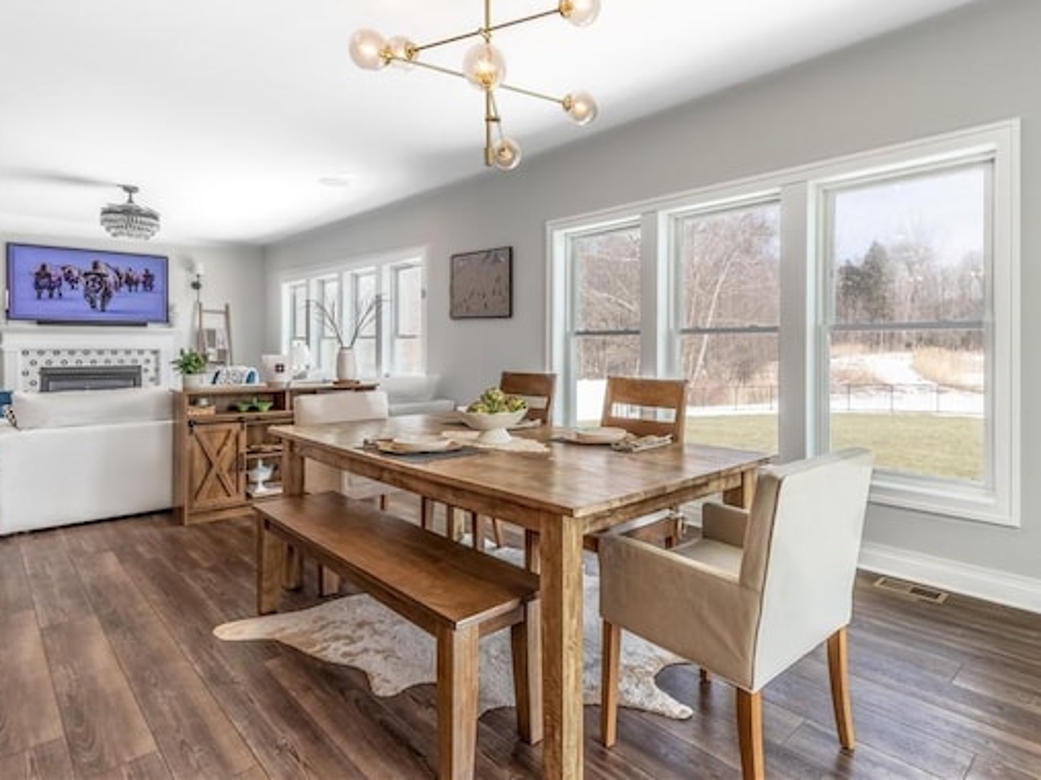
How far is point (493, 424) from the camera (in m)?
2.592
